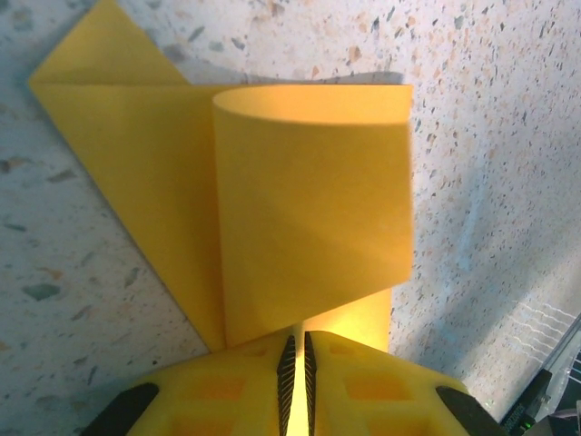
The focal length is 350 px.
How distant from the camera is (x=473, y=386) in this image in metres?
0.231

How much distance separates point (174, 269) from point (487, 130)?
0.121 metres

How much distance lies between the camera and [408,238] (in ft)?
0.357

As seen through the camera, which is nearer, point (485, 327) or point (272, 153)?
point (272, 153)

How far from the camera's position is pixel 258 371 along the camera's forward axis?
0.068 metres

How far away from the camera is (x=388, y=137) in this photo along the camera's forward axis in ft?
0.289

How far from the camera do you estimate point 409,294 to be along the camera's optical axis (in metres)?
0.130

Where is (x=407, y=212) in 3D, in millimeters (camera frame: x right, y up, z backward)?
(34, 2, -104)

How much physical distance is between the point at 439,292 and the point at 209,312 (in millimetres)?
110

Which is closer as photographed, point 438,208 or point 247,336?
point 247,336

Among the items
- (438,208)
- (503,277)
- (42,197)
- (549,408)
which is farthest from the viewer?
(549,408)

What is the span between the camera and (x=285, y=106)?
0.067 meters

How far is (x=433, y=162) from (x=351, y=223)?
43 mm

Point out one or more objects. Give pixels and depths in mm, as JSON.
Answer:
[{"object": "speckled table", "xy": [481, 109], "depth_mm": 121}]

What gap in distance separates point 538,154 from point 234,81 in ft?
0.571

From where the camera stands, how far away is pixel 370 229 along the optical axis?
0.093 m

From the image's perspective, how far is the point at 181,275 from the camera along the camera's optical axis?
6.5cm

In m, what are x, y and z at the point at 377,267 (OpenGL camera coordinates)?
(0.025, -0.014, -0.100)
